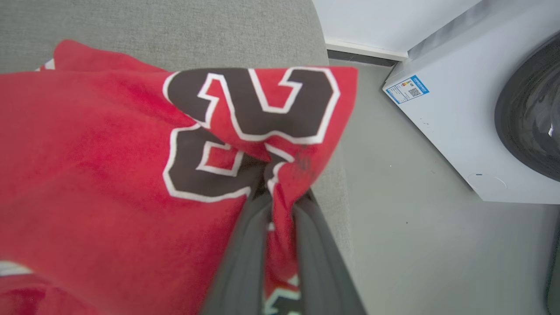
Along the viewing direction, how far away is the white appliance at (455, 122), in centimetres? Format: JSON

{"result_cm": 64.7}

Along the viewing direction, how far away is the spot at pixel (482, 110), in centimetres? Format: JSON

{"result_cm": 56.1}

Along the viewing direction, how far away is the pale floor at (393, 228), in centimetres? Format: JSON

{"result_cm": 65.0}

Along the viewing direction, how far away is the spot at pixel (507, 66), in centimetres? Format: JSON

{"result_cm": 46.6}

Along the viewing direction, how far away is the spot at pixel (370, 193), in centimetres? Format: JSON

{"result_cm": 64.1}

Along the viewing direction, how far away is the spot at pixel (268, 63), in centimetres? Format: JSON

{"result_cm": 20.2}

